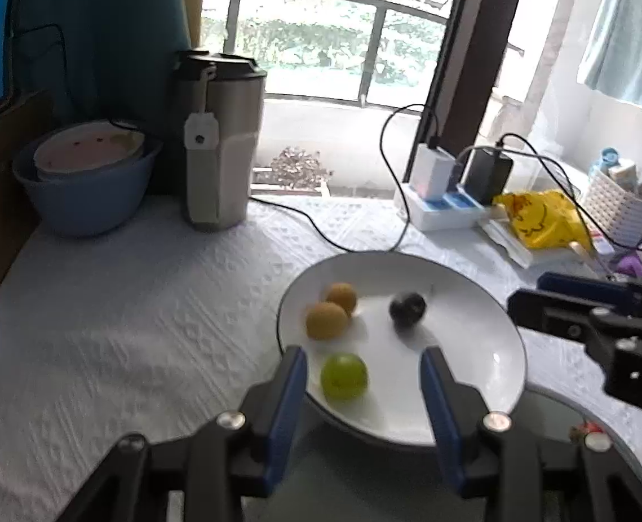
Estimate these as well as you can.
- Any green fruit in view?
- Yes
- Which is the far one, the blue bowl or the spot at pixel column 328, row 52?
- The spot at pixel column 328, row 52
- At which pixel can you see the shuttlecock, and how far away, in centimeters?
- Not in view
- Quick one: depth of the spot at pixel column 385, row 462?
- 17.4 centimetres
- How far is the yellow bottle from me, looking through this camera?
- No yellow bottle in view
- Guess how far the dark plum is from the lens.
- 24.3 centimetres
